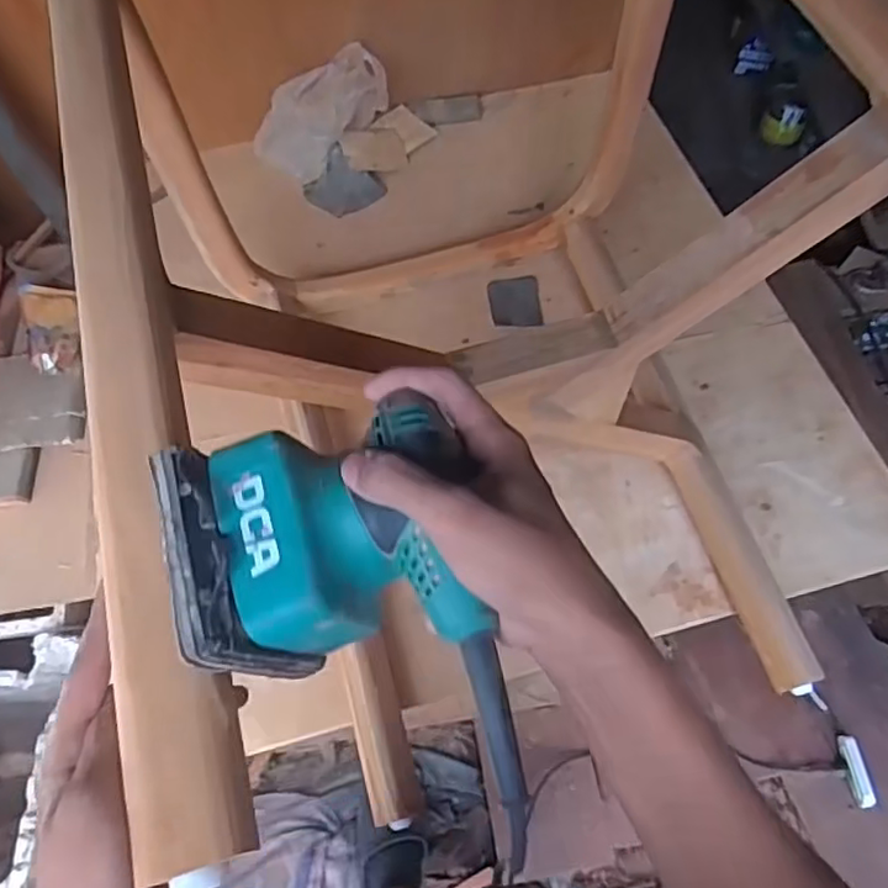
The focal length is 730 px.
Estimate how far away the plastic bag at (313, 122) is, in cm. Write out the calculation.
Edges: (267, 163), (375, 56)
Real span ≈ 23.9 cm
Span in pixels = √((375 − 267)² + (163 − 56)²) = 152 px
Distance = focal length × real span ÷ span in pixels = 730 × 23.9 ÷ 152 = 114.8 cm
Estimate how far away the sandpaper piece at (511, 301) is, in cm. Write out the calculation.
Edges: (488, 302), (541, 302)
Real span ≈ 7.8 cm
Span in pixels = 541 − 488 = 53 px
Distance = focal length × real span ÷ span in pixels = 730 × 7.8 ÷ 53 = 107.4 cm
